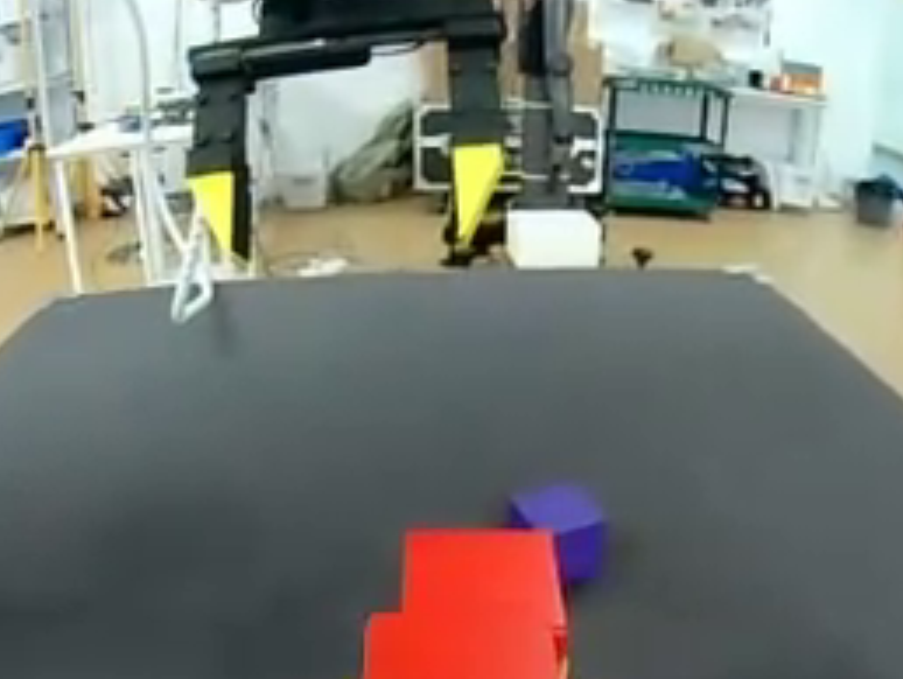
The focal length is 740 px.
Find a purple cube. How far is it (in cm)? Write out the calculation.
Pixel: (558, 509)
Edges: (535, 491), (600, 564)
Apparent size = sqrt((600 - 535)^2 + (564 - 491)^2) = 98 px
True size: about 4.2 cm
Distance from the camera = focal length * true size / apparent size = 740 * 4.2 / 98 = 31.7 cm
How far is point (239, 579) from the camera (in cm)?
30.4
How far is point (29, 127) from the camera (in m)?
3.39
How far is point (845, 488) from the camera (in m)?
0.37
